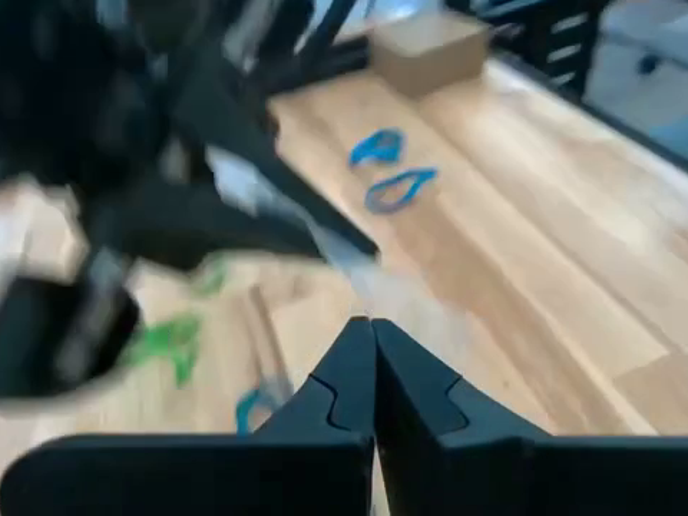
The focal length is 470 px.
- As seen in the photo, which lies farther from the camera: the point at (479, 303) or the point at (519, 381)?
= point at (479, 303)
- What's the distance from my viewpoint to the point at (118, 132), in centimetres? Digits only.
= 15.5
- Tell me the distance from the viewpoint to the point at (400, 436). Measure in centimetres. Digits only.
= 7.6
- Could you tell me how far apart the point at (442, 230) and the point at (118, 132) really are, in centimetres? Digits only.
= 28.5
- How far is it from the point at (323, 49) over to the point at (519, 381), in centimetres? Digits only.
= 49.4
